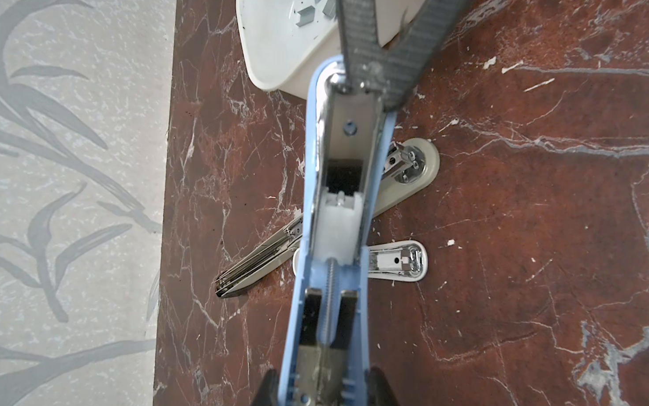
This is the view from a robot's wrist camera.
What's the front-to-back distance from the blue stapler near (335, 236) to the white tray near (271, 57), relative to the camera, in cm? 21.9
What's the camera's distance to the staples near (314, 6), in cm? 32.8
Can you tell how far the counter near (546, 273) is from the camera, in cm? 17.0
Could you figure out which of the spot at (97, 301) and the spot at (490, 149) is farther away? spot at (97, 301)
